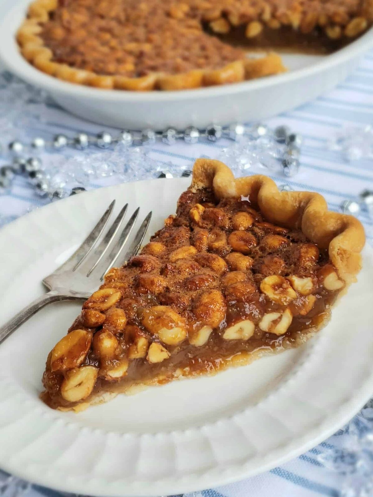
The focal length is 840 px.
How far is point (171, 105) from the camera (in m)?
0.37
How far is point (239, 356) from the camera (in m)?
0.28
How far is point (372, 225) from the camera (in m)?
0.34
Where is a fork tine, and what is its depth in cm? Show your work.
Pixel: (87, 243)
Edges: (58, 272), (115, 200)
Apparent span = √((115 − 58)² + (272 − 200)²) = 92 px
Actual span ≈ 3.4 cm
Depth = focal length × actual span / apparent span = 840 × 3.4 / 92 = 31.0 cm
